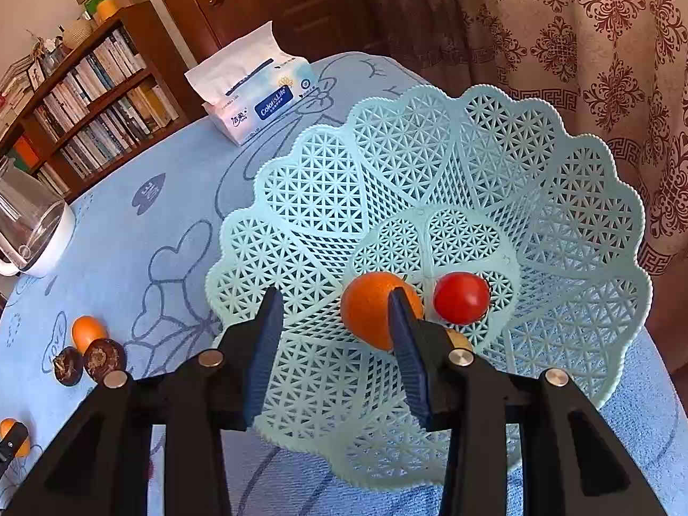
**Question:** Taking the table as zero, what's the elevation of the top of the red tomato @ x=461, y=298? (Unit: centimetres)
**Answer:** roughly 2.4 cm

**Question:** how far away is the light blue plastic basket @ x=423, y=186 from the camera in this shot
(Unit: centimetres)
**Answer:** roughly 21.2 cm

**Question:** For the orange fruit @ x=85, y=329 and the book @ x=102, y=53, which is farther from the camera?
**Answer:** the book

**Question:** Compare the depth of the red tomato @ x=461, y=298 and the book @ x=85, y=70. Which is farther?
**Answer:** the book

